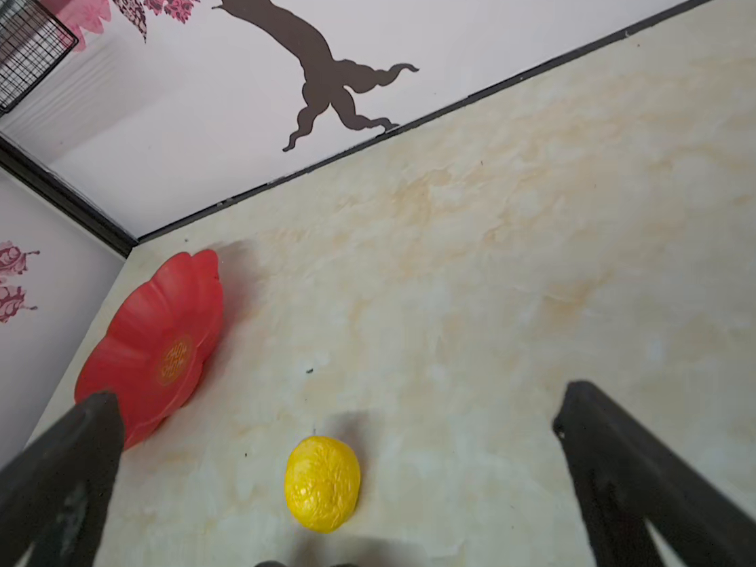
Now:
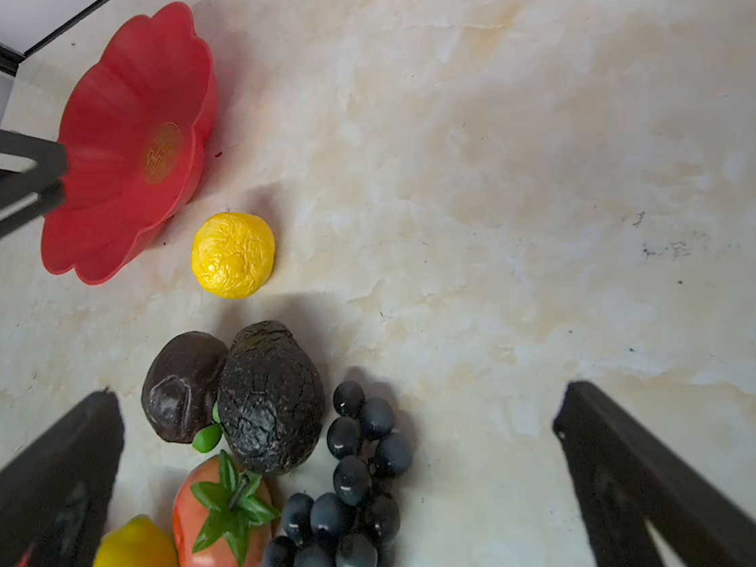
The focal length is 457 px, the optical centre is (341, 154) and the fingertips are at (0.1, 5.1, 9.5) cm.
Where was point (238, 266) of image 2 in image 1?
[328, 496]
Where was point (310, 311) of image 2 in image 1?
[392, 561]
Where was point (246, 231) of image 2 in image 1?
[338, 458]
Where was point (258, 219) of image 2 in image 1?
[347, 448]
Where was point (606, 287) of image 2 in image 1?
out of view
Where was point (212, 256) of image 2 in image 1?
[305, 479]
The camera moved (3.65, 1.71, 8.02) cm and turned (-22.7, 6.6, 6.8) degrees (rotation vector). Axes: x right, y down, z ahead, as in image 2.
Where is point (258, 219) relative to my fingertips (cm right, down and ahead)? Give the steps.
In image 1: (347, 448)
Lens distortion: small
Corrected for the turn = (347, 448) rotated by (22.7, -6.6, -6.8) degrees = (317, 236)
Disparity in x = 317 - 258 = 59 px
Pixels from centre = 317 - 341 = -24 px
Depth = (focal length * move right - pixels from centre * move ahead) / disparity = (457 * 3.65 - (-24) * 8.02) / 59 = (1668.05 - (-192.48)) / 59 = 1860.53 / 59 = 31.5 cm
Right of the camera: about -5.7 cm
Down from the camera: about 4.2 cm
From the fingertips = (right, down, depth) - fingertips = (-5.7, 4.2, 31.5) - (0.1, 5.1, 9.5) = (-5.8, -0.9, 22.0) cm
Between the fingers? no
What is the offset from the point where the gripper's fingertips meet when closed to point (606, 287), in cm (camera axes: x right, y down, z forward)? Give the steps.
In image 1: out of view, so can't triangulate
Depth: about 21.8 cm
Right of the camera: about 12.7 cm
Down from the camera: about 5.9 cm
From the fingertips = (right, down, depth) - fingertips = (12.7, 5.9, 21.8) - (0.1, 5.1, 9.5) = (12.6, 0.8, 12.3) cm
Between the fingers? no
